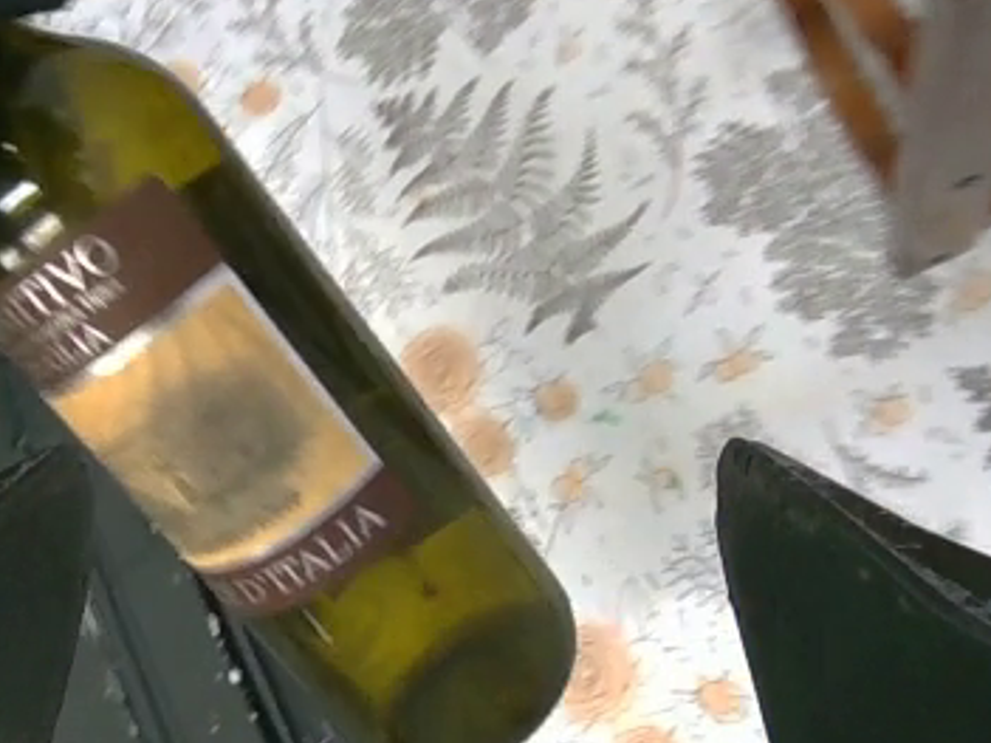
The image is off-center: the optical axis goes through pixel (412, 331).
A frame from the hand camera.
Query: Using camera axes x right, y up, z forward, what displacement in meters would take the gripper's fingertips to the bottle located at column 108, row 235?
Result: [-0.063, 0.040, 0.086]
